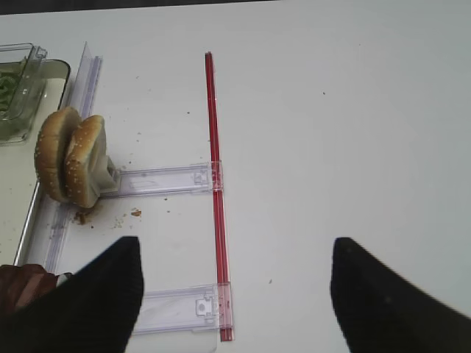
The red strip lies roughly 268 millimetres from the fingertips.
